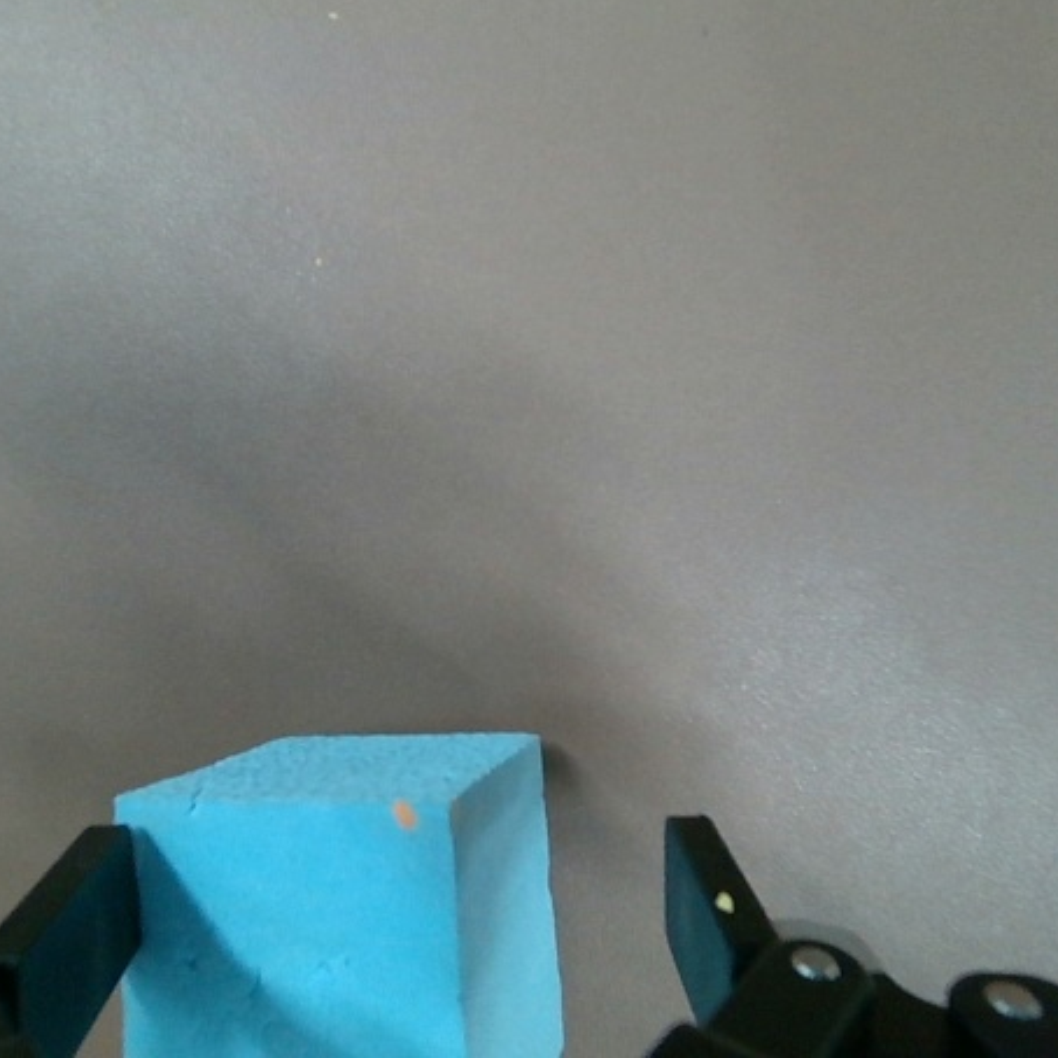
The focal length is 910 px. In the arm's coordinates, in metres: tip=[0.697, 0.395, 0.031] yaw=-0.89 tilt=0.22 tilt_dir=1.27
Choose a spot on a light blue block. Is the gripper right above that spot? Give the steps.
Light blue block: pixel (332, 896)
Where the gripper would land: (402, 830)
Gap right in the image ≈ -0.005 m
Gap up in the image ≈ -0.001 m
Image right, in the arm's axes = (cos(yaw), sin(yaw)) = (cos(-0.89), sin(-0.89)) = (0.629, -0.777)
Image up, in the arm's axes = (-sin(yaw), cos(yaw)) = (0.777, 0.629)
Move = gap right × image right + gap up × image up = -0.005 × (0.629, -0.777) + (-0.001) × (0.777, 0.629) = (-0.004, 0.003) m
Target = tip + move = (0.697, 0.395) + (-0.004, 0.003) = (0.693, 0.398) m
Distance to move = √((-0.004)² + 0.003²) = 0.005 m
Lined up (within 0.02 m)? 0.005 < 0.02, so yes
